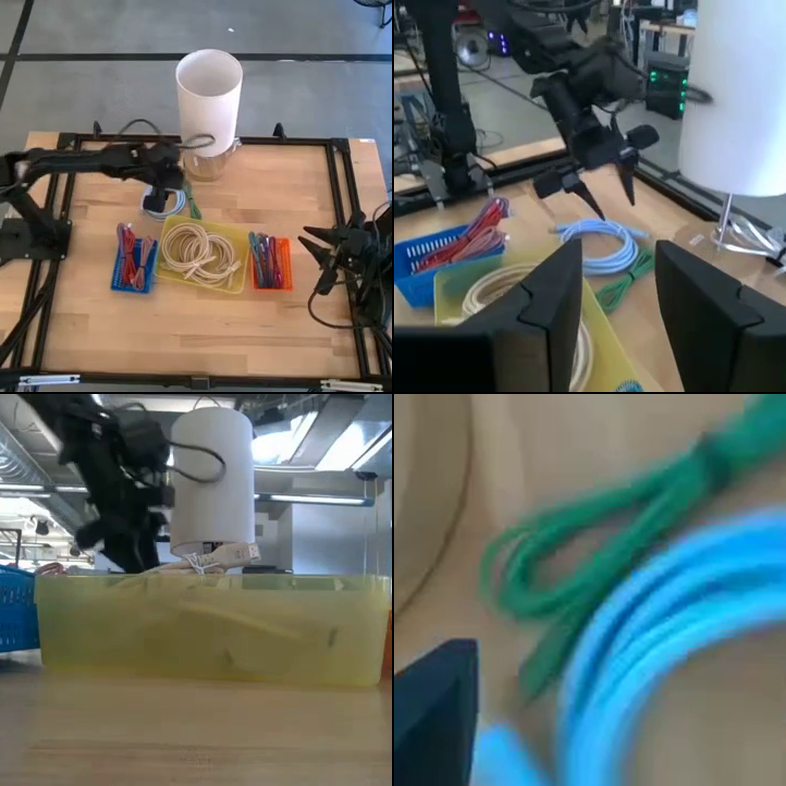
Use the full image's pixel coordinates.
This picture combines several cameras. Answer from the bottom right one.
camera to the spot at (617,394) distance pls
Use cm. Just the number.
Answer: 21.8
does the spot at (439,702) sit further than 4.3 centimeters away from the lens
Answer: yep
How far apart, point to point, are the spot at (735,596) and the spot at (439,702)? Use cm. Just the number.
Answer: 11.9
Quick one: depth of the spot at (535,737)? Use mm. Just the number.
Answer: 222
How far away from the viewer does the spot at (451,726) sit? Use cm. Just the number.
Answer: 9.1
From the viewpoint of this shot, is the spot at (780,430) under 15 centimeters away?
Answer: nope
